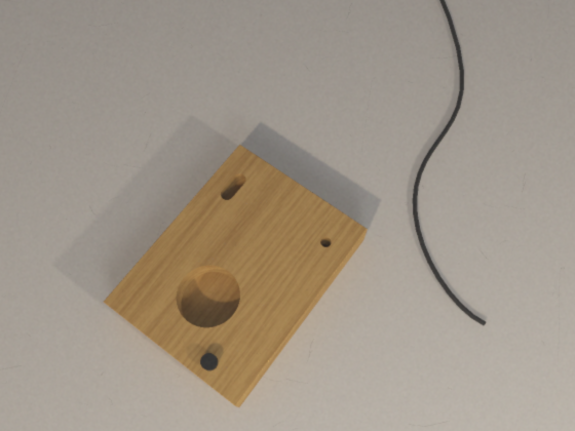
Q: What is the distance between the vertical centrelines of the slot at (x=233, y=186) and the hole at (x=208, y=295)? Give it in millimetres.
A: 97
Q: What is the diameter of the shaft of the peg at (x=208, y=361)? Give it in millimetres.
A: 13
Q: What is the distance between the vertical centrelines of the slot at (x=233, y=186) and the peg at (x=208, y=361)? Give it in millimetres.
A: 149
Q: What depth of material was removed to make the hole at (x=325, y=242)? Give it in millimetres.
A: 17
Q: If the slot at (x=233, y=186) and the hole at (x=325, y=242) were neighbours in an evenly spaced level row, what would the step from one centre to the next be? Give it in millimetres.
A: 93
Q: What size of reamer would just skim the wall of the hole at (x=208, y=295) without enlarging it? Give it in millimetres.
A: 51
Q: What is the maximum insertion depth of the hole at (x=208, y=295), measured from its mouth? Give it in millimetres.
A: 19
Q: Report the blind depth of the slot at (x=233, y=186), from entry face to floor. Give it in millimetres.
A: 16
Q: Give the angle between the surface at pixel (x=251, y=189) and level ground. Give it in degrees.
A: 0
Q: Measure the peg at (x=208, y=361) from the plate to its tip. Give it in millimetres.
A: 7
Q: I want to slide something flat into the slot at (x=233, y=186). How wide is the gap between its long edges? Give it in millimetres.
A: 11
